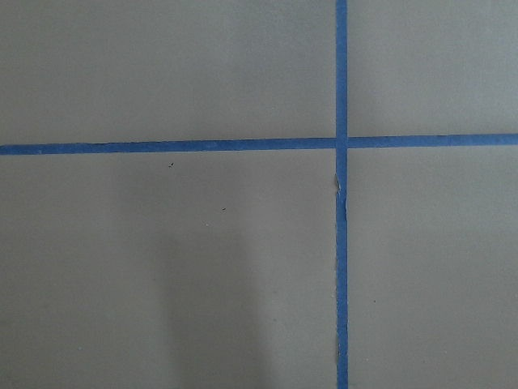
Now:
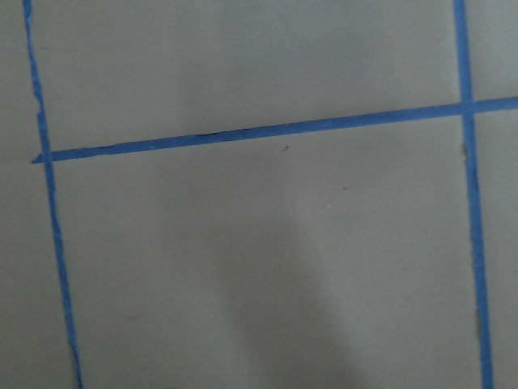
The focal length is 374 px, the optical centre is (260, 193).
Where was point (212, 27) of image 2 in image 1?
[108, 40]
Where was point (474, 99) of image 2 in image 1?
[348, 135]
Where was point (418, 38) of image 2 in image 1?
[301, 73]
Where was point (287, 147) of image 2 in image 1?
[172, 163]
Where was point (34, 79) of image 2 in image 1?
out of view
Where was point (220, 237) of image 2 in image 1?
[100, 247]
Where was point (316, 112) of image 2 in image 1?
[201, 132]
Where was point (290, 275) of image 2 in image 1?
[165, 290]
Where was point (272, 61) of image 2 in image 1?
[163, 79]
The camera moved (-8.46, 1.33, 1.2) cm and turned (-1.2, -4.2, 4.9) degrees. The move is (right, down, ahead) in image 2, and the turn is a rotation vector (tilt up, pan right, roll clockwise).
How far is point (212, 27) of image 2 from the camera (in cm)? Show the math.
Match in image 1: (108, 40)
Lens distortion: small
Corrected for the turn = (108, 40) rotated by (1.2, 4.2, -4.9) degrees = (125, 47)
Shift in x = 125 − 212 = -87 px
Pixels from centre = 125 − 260 = -135 px
Depth = (focal length × move right − pixels from centre × move ahead) ÷ shift = (374 × (-8.46) − (-135) × 1.2) ÷ (-87) = (-3164.04 − (-162)) ÷ (-87) = -3002.04 ÷ (-87) = 34.5 cm
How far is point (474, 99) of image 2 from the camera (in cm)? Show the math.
Match in image 1: (348, 135)
Lens distortion: small
Corrected for the turn = (348, 135) rotated by (1.2, 4.2, -4.9) degrees = (372, 117)
Shift in x = 372 − 474 = -102 px
Pixels from centre = 372 − 260 = 112 px
Depth = (focal length × move right − pixels from centre × move ahead) ÷ shift = (374 × (-8.46) − 112 × 1.2) ÷ (-102) = (-3164.04 − 134.4) ÷ (-102) = -3298.44 ÷ (-102) = 32.3 cm
